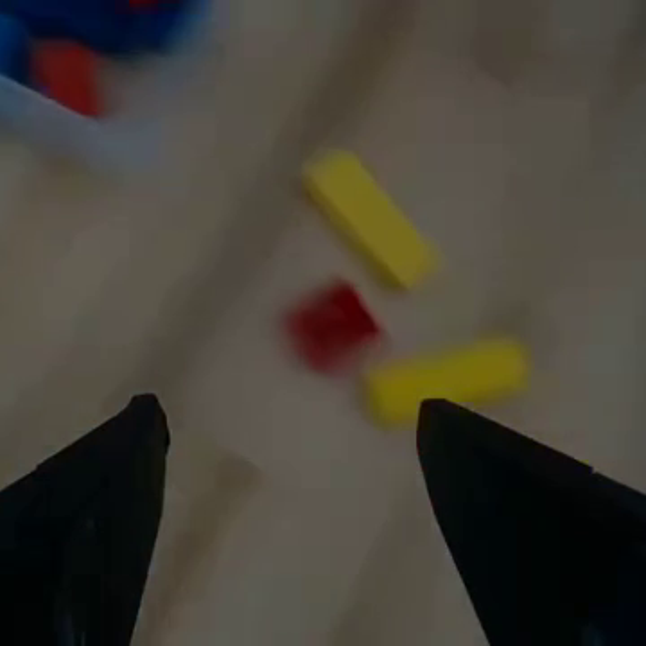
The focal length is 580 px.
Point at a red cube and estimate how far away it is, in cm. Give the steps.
Pixel: (332, 323)
Endpoints: (308, 298), (353, 354)
Apparent size = √((353 − 308)² + (354 − 298)²) = 72 px
True size ≈ 3.1 cm
Distance = focal length × true size ÷ apparent size = 580 × 3.1 ÷ 72 = 25.0 cm
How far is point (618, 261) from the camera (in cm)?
30.4
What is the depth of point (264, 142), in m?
0.29
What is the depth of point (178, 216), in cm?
27.7
